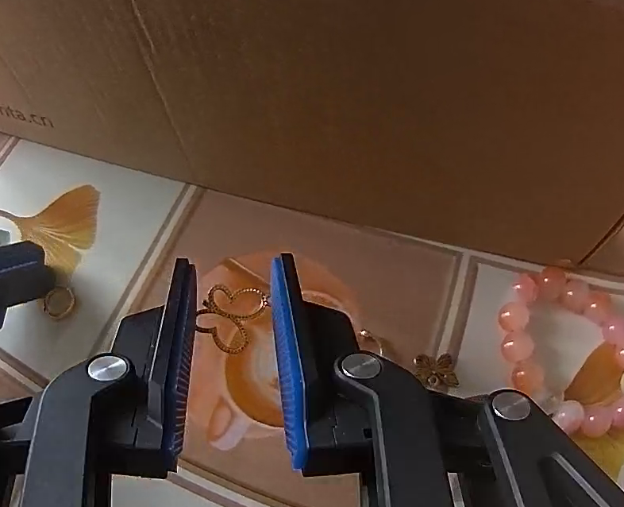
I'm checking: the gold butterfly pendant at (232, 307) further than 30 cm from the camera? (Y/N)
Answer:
N
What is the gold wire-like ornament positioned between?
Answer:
The two gripper jaws
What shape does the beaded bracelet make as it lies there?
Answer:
It forms a rough ring, like a loose circle.
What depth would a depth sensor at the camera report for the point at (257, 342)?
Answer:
approx. 14.8 cm
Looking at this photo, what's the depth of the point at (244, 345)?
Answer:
approx. 14.7 cm
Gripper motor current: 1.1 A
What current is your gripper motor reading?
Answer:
1.1 A
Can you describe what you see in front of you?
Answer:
My black gripper with blue-lined jaws is reaching over a surface printed with coffee cup and yellow leaf pictures. Several small gold-coloured pieces of jewellery and a pink beaded bracelet lie on it. A brown cardboard box fills the upper part of the view.
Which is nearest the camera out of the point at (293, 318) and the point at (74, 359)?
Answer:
the point at (293, 318)
